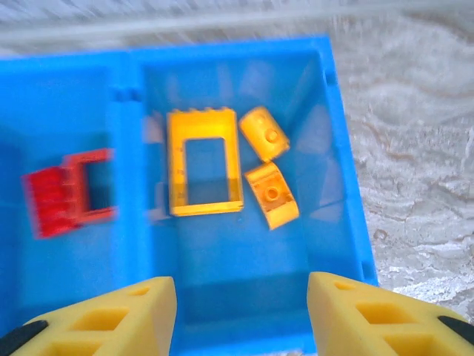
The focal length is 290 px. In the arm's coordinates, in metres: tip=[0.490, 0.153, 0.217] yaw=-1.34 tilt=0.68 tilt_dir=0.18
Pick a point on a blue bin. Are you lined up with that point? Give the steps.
Blue bin: pixel (239, 272)
Where the gripper would land if lowered straight down: (233, 262)
Error right in the picture ≈ 0.007 m
Error up in the picture ≈ -0.011 m
Picture right, in the arm's axes = (cos(yaw), sin(yaw)) = (cos(-1.34), sin(-1.34)) = (0.229, -0.973)
Picture up, in the arm's axes = (-sin(yaw), cos(yaw)) = (0.973, 0.229)
Move = error right * picture right + error up * picture up = 0.007 * (0.229, -0.973) + (-0.011) * (0.973, 0.229) = (-0.009, -0.009) m
New position = tip + move = (0.490, 0.153) + (-0.009, -0.009) = (0.481, 0.144) m
Distance to move = sqrt((-0.009)^2 + (-0.009)^2) = 0.013 m
Lined up (within 0.02 m)? 0.013 < 0.02, so yes
